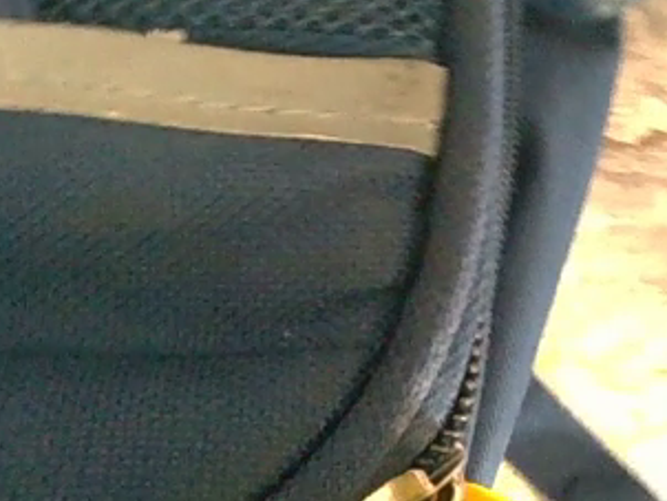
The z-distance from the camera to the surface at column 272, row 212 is 3.1 inches.
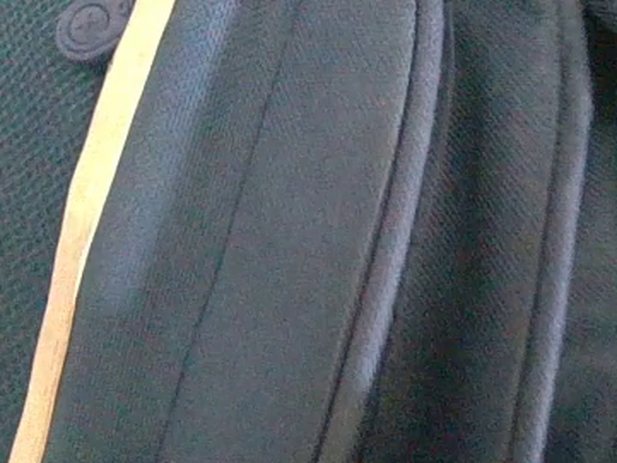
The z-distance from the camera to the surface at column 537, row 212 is 4.3 inches.
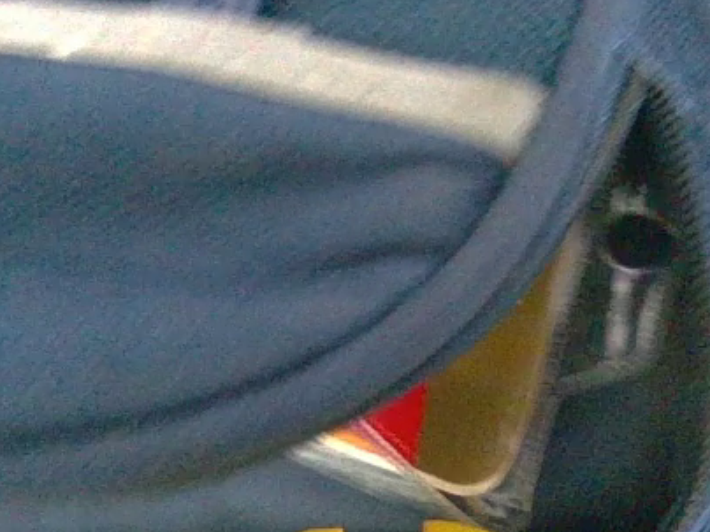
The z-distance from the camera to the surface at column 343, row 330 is 2.9 inches.
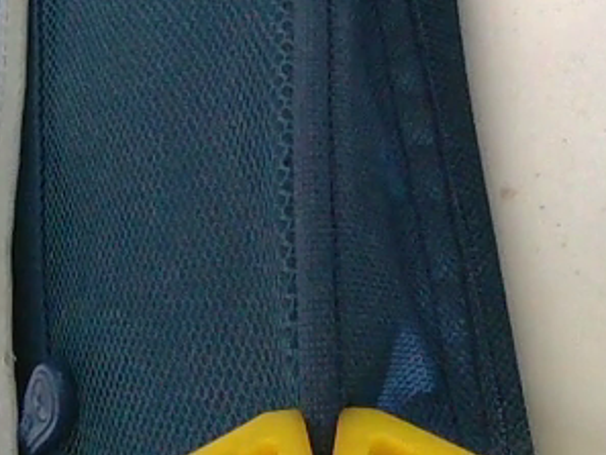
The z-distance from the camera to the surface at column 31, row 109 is 7.6 inches.
